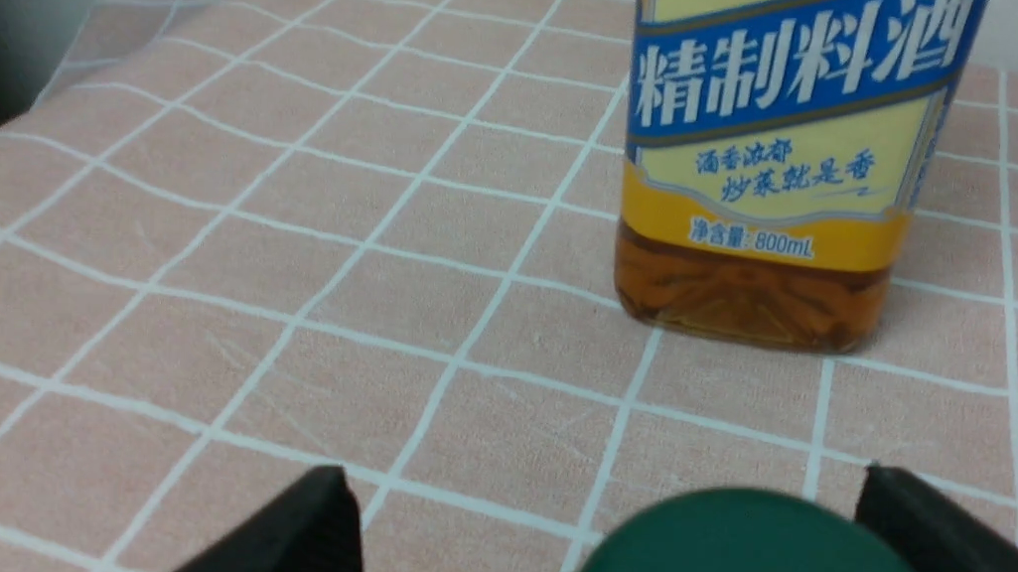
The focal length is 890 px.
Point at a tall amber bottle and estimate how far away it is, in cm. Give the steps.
Pixel: (804, 34)
Edges: (629, 122), (934, 146)
Apparent size = sqrt((934 - 629)^2 + (146 - 122)^2) = 306 px
Physical size ≈ 6.9 cm
Distance = focal length * physical size / apparent size = 890 * 6.9 / 306 = 20.1 cm
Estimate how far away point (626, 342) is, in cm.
25.4
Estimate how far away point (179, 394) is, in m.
0.232
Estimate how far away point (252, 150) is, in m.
0.313
